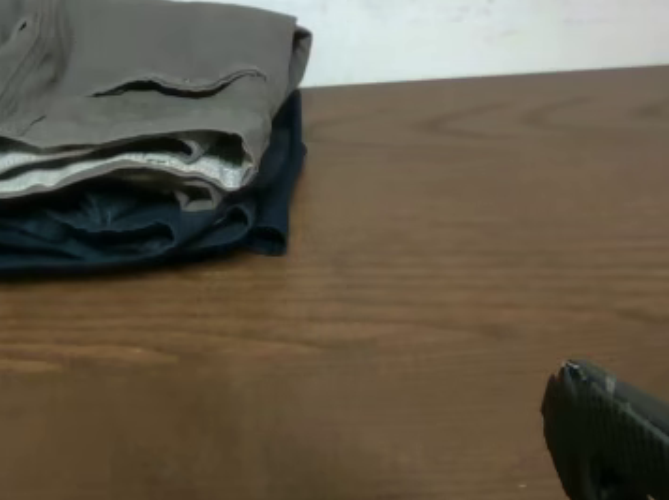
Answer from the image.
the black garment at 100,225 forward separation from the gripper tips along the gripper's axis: 9.1 in
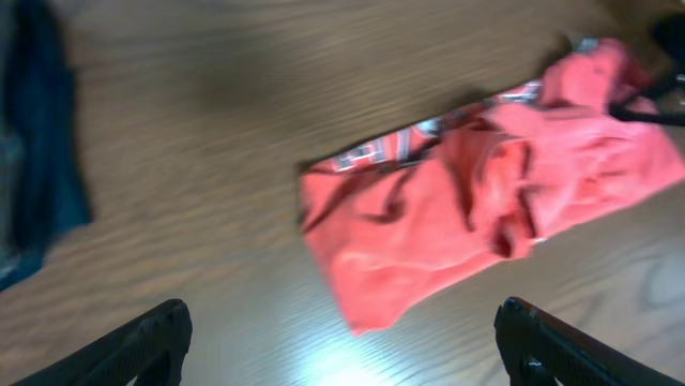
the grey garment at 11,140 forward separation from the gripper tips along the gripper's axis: 6.0 in
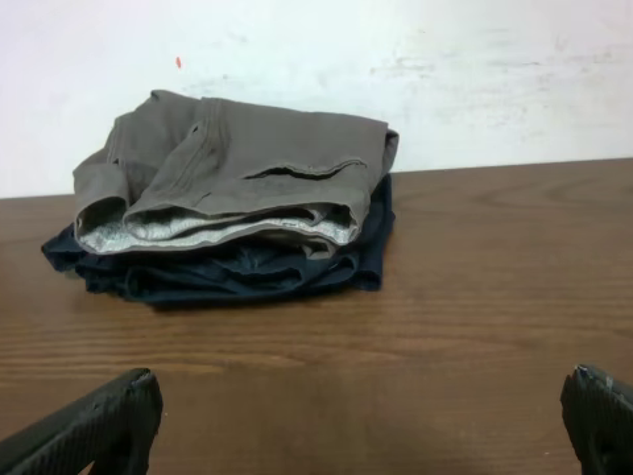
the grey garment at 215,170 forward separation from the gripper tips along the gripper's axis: 13.2 in
